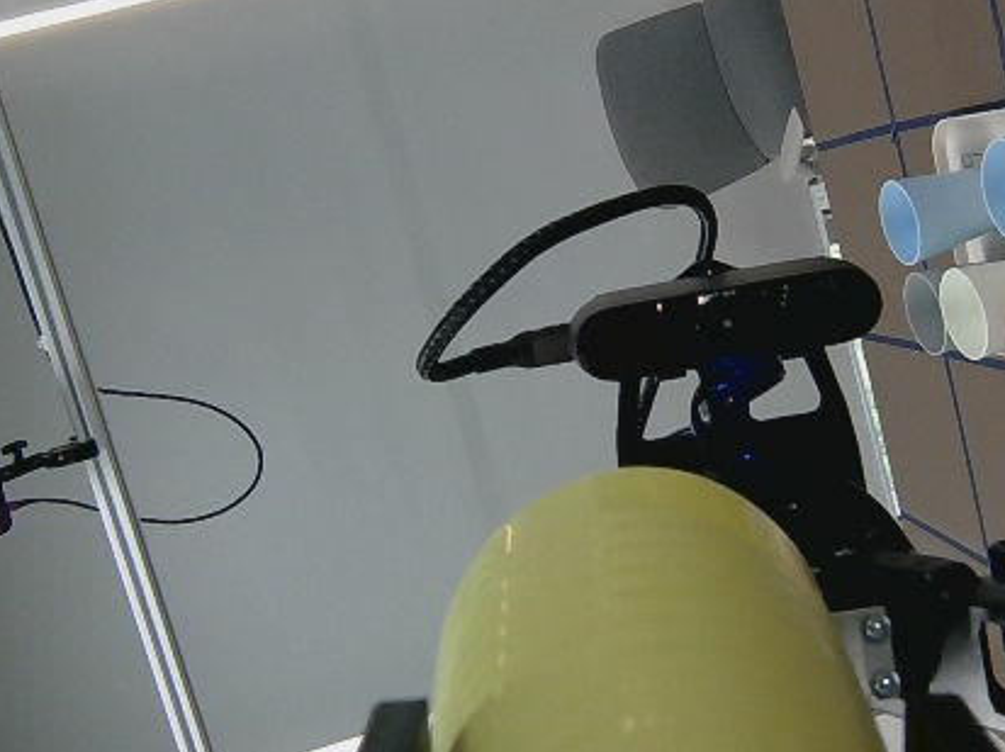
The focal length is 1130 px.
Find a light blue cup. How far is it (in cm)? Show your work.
Location: (933, 215)
Edges: (923, 176), (945, 250)
Size in the image = sqrt((945 - 923)^2 + (250 - 176)^2) = 77 px
True size: about 6.7 cm
Distance from the camera = focal length * true size / size in the image = 1130 * 6.7 / 77 = 98.3 cm
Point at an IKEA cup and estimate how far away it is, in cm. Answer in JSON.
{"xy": [981, 293], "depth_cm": 90.3}
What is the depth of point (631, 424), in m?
0.372
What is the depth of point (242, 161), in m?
2.181
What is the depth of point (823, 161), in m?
1.378
